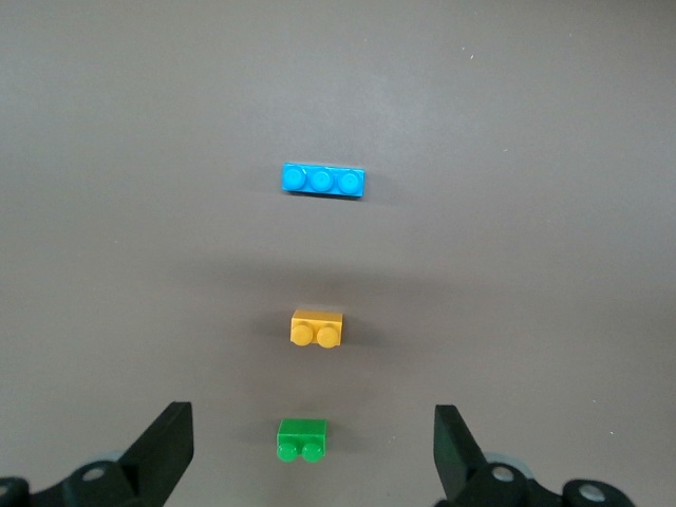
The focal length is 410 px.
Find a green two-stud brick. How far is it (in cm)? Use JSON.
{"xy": [301, 437], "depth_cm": 54.0}
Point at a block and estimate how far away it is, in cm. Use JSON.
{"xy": [303, 179], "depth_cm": 46.3}
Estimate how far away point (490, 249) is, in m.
0.521
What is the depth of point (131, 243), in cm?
52.9
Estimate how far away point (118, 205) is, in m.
0.520
